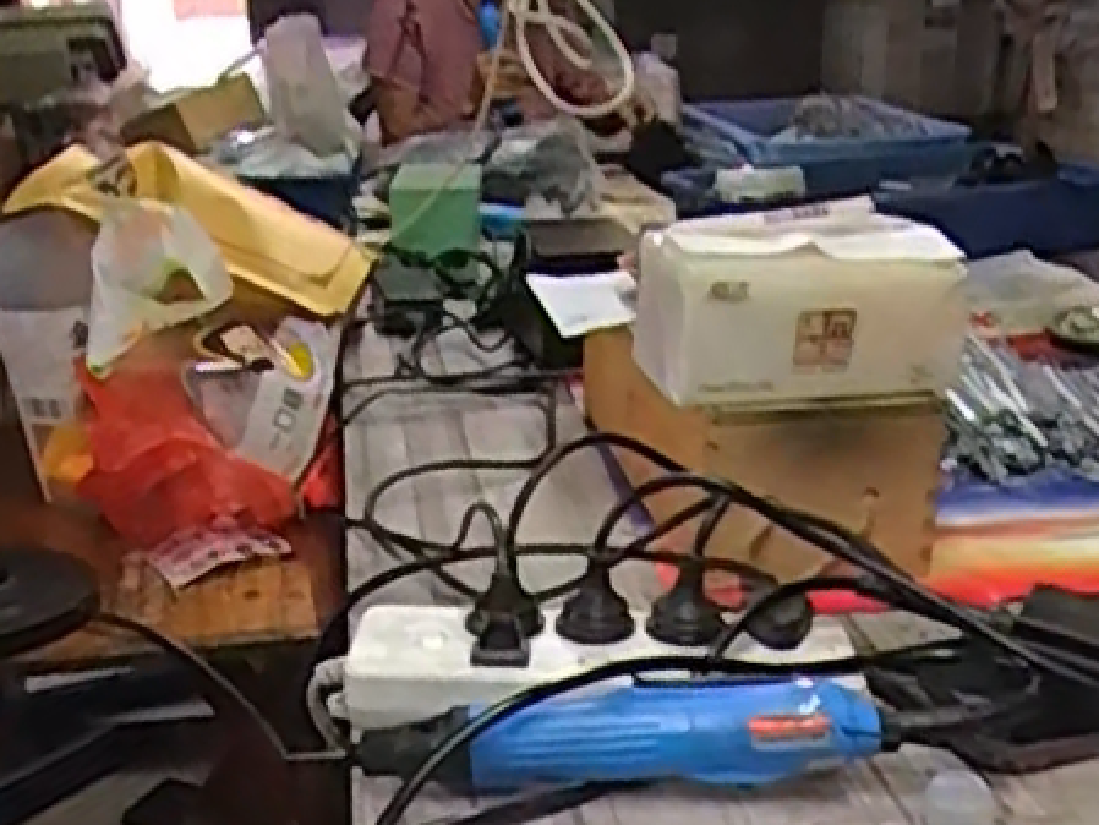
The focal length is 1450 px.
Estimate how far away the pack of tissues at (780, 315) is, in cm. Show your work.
Endpoints: (635, 315), (966, 292)
Actual span ≈ 17.3 cm
Span in pixels = sqrt((966 - 635)^2 + (315 - 292)^2) = 332 px
Depth = focal length * actual span / span in pixels = 1450 * 17.3 / 332 = 75.6 cm
